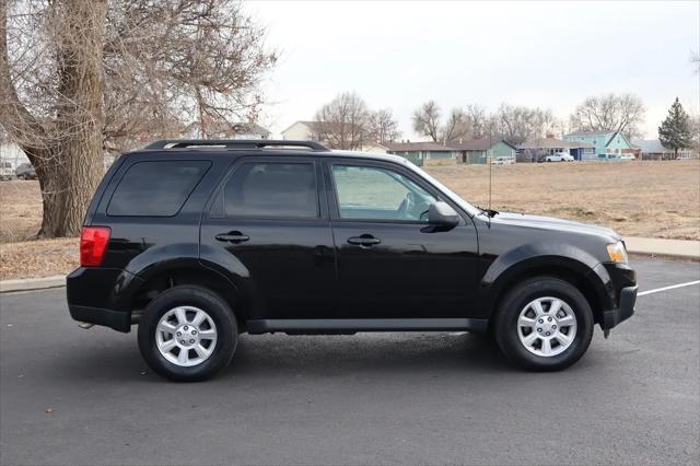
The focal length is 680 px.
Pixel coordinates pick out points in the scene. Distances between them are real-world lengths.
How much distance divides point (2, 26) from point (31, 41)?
0.46 meters

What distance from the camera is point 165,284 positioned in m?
5.80

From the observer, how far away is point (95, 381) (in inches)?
221

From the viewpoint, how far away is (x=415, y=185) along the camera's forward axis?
5.77 meters

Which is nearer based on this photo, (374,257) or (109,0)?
(374,257)

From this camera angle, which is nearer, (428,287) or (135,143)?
(428,287)

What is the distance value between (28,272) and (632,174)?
5447 centimetres

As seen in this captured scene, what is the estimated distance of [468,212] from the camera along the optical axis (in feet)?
18.6

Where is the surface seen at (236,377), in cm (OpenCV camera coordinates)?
(-93, 120, 564)

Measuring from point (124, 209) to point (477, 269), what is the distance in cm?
294

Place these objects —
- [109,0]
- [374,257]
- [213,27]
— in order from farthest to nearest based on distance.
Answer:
1. [213,27]
2. [109,0]
3. [374,257]

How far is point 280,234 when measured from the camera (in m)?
5.55

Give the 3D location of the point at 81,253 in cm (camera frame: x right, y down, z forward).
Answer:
(-221, 17, 562)

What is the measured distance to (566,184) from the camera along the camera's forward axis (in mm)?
45469

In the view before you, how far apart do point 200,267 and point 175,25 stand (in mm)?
12064

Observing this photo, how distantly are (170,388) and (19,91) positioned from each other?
28.1ft

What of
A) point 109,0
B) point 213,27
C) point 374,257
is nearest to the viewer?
point 374,257

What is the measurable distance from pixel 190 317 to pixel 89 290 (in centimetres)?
86

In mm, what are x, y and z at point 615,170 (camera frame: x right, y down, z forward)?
(24917, -5908, 64250)

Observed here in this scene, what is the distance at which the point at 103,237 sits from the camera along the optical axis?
5535 mm

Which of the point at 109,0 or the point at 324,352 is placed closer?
the point at 324,352

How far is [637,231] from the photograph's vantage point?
1659 centimetres

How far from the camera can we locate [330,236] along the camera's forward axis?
18.2ft
